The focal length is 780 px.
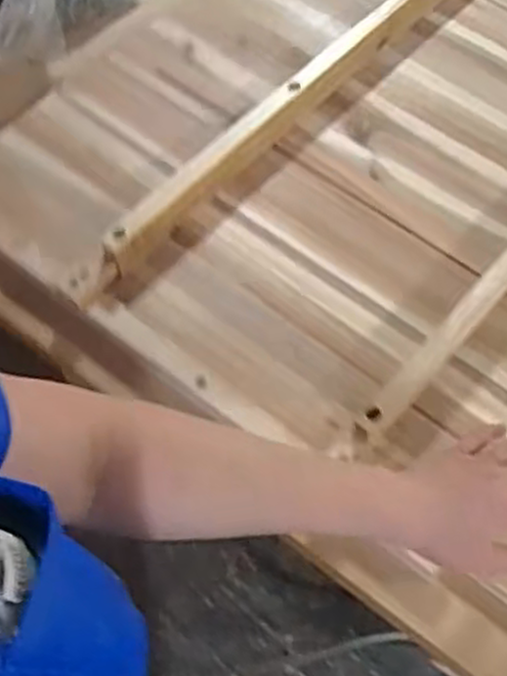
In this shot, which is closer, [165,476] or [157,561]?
[165,476]

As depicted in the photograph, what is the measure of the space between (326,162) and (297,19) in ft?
0.656

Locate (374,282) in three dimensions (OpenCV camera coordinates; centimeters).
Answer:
(11.5, -5.0, 72.5)

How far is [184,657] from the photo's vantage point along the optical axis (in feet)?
4.283

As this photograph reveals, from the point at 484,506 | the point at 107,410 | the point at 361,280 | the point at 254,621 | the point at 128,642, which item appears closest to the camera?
the point at 128,642

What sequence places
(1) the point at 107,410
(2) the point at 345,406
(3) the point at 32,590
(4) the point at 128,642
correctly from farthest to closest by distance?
(2) the point at 345,406 > (1) the point at 107,410 > (4) the point at 128,642 > (3) the point at 32,590

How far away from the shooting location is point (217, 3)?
0.913 m

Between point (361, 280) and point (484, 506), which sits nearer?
point (484, 506)

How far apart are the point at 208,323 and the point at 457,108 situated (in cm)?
38.4

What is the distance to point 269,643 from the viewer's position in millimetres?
1294

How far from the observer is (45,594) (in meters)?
0.275

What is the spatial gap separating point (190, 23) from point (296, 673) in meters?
0.992

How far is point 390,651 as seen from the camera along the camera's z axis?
51.14 inches

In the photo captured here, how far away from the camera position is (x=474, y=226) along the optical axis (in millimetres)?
778

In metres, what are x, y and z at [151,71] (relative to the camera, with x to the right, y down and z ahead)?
(-0.104, -0.282, 0.870)

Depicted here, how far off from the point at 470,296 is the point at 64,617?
50.0 centimetres

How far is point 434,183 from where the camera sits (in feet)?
2.632

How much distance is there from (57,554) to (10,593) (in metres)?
0.025

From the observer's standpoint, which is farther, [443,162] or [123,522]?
[443,162]

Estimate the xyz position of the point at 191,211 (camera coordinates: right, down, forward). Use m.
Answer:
(-0.056, -0.120, 0.771)

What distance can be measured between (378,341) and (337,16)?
40.9 centimetres

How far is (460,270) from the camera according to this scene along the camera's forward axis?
28.78 inches

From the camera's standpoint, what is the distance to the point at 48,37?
861mm
